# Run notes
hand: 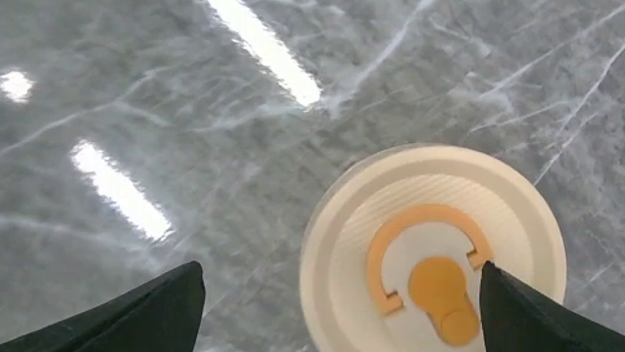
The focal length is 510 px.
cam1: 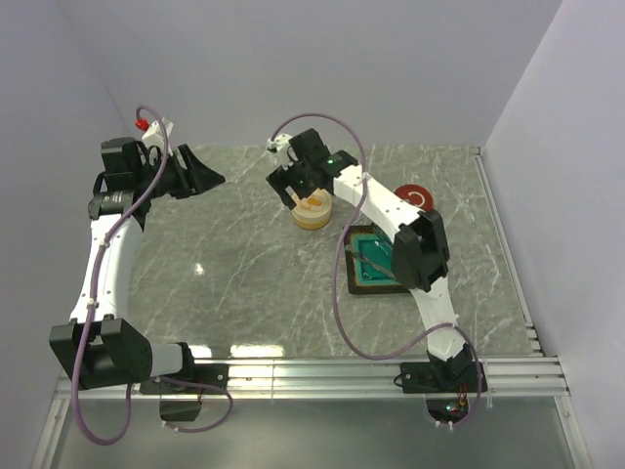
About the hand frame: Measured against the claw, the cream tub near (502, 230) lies right.
